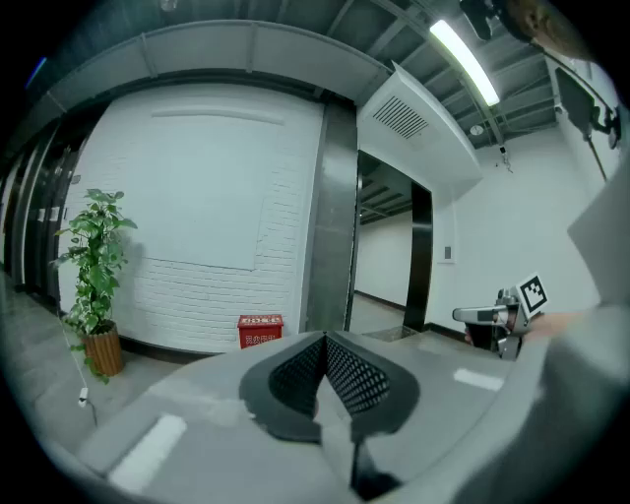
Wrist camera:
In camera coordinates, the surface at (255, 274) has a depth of 1.28 m.
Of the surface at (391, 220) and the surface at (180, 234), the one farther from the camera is the surface at (391, 220).
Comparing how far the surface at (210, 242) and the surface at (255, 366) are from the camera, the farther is the surface at (210, 242).
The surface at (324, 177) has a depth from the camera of 1.26 m.
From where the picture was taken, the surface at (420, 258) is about 2.54 m away.
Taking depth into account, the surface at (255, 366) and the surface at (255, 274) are 1.34 m apart.
